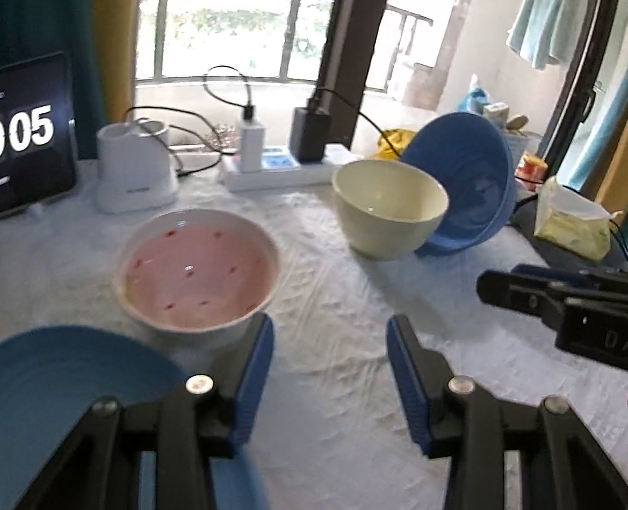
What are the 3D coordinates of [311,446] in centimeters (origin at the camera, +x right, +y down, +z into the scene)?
(-0.3, 12.2, 18.4)

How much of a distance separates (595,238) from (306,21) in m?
1.880

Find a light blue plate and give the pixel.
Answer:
(61, 405)

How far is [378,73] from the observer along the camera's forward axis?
1.970 metres

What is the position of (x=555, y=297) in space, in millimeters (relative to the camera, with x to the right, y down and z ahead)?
(100, 19, 110)

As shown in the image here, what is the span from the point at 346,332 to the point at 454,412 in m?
0.188

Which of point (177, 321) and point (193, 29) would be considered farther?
point (193, 29)

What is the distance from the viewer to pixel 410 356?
9.4 centimetres

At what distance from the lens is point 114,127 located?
1.050 feet

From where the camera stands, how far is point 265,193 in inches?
15.36

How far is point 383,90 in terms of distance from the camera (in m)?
2.037

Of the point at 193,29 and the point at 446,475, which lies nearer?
the point at 446,475

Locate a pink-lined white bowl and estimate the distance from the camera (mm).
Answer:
[198,270], 263 mm

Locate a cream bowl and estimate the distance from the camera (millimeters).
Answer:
(389, 205), 364 millimeters

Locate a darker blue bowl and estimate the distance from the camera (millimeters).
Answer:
(475,179), 347 millimeters

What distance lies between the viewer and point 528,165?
530 mm

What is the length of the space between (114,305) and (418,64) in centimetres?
221.5

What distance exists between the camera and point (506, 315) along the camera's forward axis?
0.295 metres

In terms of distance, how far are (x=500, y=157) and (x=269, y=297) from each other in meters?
0.271

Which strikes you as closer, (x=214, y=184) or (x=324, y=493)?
(x=324, y=493)

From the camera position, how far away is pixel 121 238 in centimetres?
28.7
